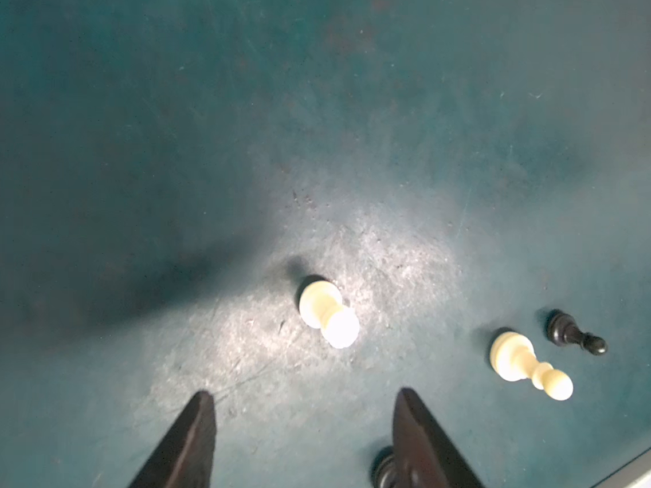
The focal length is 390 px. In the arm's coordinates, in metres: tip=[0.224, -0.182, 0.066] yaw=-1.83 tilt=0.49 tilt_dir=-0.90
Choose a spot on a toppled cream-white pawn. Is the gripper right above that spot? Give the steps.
Toppled cream-white pawn: at (324, 313)
Where the gripper would land: (259, 330)
Offset right in the image ~ 0.020 m
Offset up in the image ~ 0.010 m
Image right, in the arm's axes = (cos(yaw), sin(yaw)) = (cos(-1.83), sin(-1.83)) = (-0.256, -0.967)
Image up, in the arm's axes = (-sin(yaw), cos(yaw)) = (0.967, -0.256)
Move = offset right * image right + offset up * image up = 0.020 * (-0.256, -0.967) + 0.010 * (0.967, -0.256) = (0.005, -0.022) m
New position = tip + move = (0.224, -0.182) + (0.005, -0.022) = (0.229, -0.204) m
Length of the move = sqrt(0.005**2 + (-0.022)**2) = 0.023 m
Lined up (within 0.02 m)? 0.023 >= 0.02, so no
